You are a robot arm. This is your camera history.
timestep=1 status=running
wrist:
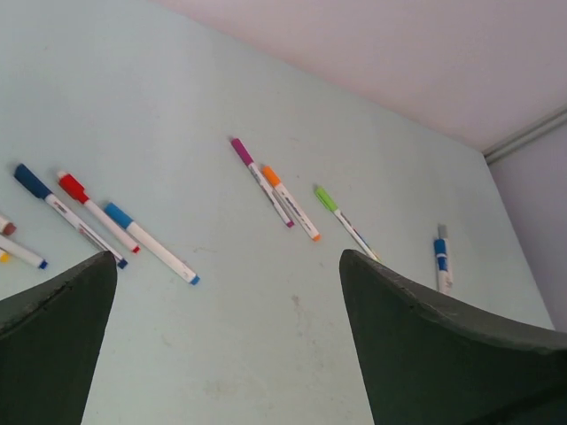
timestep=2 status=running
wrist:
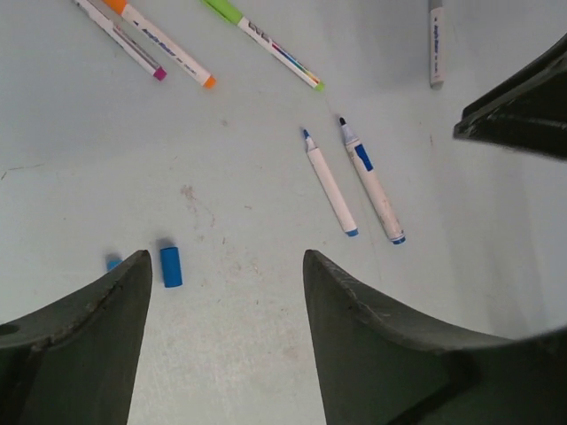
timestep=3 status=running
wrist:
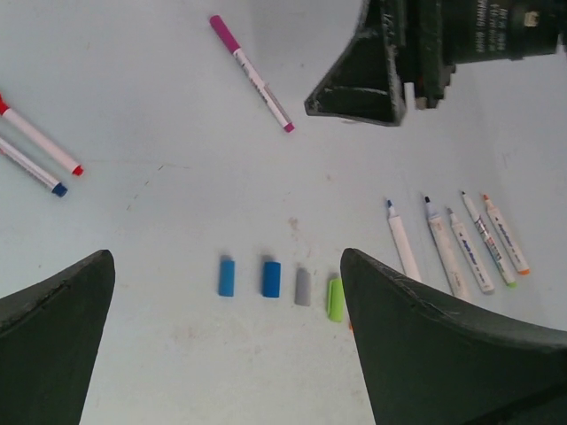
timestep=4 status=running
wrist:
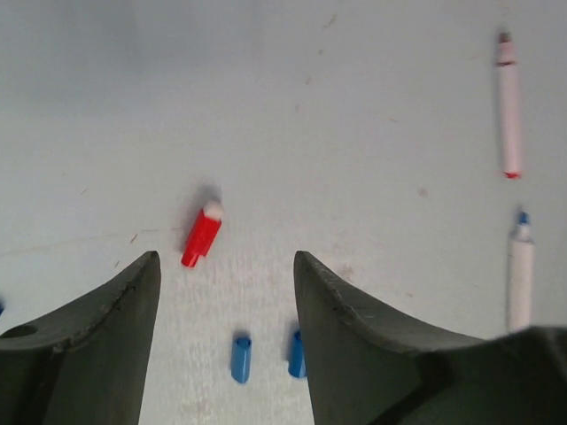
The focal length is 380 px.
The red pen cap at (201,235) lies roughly 6 centimetres from the fingertips.
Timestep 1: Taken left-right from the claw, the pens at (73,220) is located 15 centimetres to the left.
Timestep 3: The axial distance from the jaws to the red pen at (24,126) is 16 centimetres.
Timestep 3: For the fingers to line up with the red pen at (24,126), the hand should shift 16 centimetres to the left.
